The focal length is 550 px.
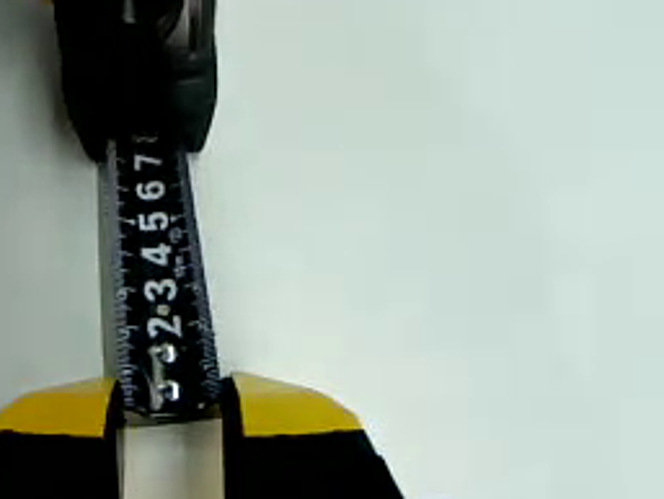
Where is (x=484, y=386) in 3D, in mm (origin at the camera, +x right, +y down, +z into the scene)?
(45, 40, 152)

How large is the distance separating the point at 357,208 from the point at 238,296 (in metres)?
0.05

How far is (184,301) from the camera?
128mm

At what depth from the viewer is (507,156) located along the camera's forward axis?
0.637 feet

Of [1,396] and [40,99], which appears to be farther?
[40,99]

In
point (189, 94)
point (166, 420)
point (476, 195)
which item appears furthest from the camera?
point (476, 195)

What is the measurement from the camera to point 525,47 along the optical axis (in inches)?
9.02

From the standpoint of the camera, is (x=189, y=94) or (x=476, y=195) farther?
(x=476, y=195)

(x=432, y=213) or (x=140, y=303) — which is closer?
(x=140, y=303)

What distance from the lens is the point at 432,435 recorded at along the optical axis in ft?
0.47

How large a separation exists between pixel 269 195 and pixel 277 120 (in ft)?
0.10

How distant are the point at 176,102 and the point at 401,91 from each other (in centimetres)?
9.1

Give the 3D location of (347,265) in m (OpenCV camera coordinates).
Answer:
(0.005, 0.005, 0.159)

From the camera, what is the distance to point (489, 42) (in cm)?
22.5

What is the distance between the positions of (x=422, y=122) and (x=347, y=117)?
28 mm

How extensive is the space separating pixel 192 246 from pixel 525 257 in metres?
0.11

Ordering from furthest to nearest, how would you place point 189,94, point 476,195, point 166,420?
1. point 476,195
2. point 189,94
3. point 166,420

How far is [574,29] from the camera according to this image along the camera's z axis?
0.25 meters

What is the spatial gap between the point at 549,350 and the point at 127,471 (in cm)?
12.3

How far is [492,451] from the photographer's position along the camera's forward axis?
143 millimetres

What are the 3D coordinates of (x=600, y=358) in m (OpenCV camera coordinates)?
(0.090, 0.039, 0.164)

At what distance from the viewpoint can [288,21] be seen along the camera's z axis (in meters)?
0.20

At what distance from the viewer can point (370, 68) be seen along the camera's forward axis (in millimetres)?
200
